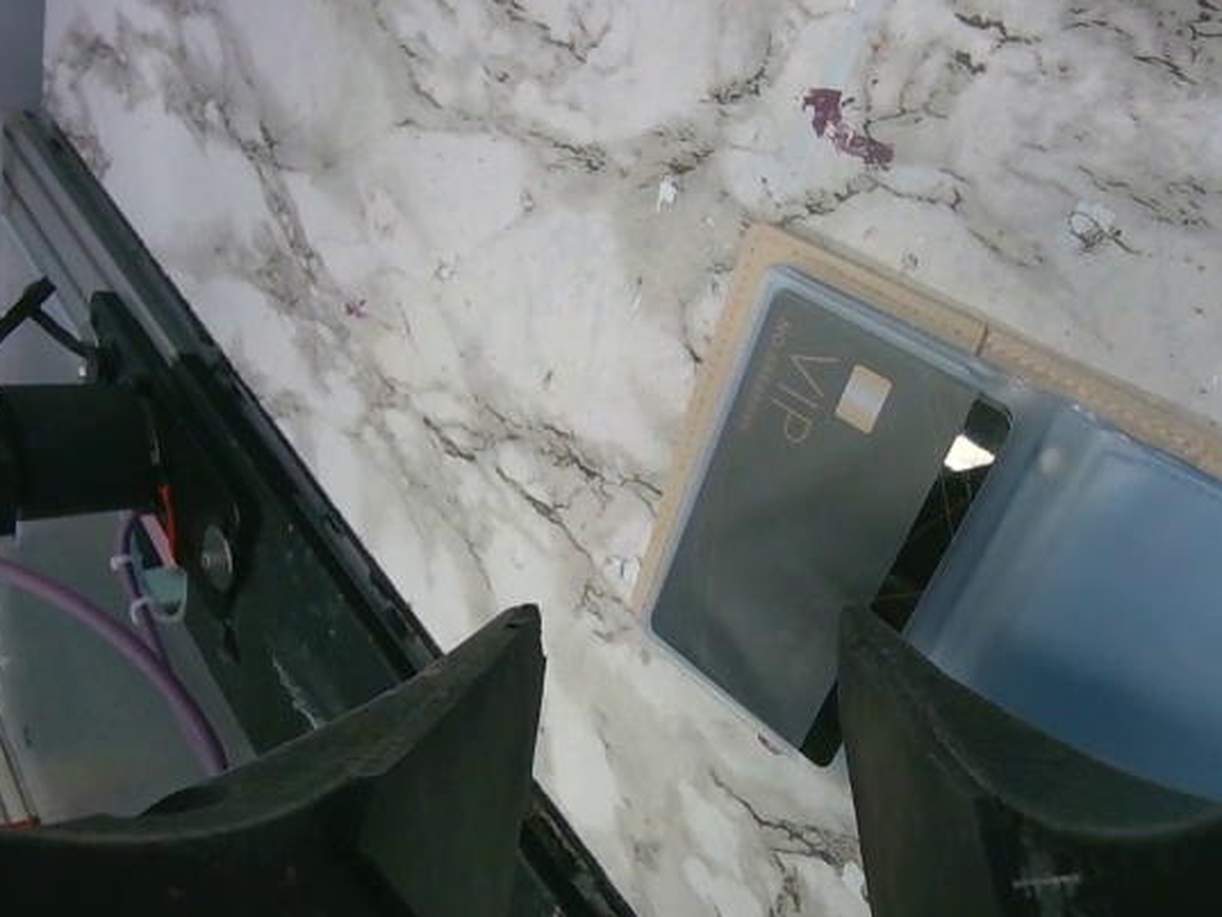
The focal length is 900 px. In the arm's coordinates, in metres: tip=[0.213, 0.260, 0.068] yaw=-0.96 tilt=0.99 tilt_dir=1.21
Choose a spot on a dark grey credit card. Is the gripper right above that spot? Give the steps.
Dark grey credit card: at (843, 424)
Going straight down, the gripper lands at: (827, 587)
Gap right in the picture ~ 0.005 m
Gap up in the picture ~ 0.033 m
Picture right, in the arm's axes = (cos(yaw), sin(yaw)) = (cos(-0.96), sin(-0.96)) = (0.574, -0.819)
Picture up, in the arm's axes = (-sin(yaw), cos(yaw)) = (0.819, 0.574)
Move = gap right * picture right + gap up * picture up = 0.005 * (0.574, -0.819) + 0.033 * (0.819, 0.574) = (0.030, 0.015) m
Goal = tip + move = (0.213, 0.260) + (0.030, 0.015) = (0.243, 0.275) m
Length of the move = sqrt(0.030**2 + 0.015**2) = 0.034 m
Lined up (within 0.02 m)? 0.034 >= 0.02, so no
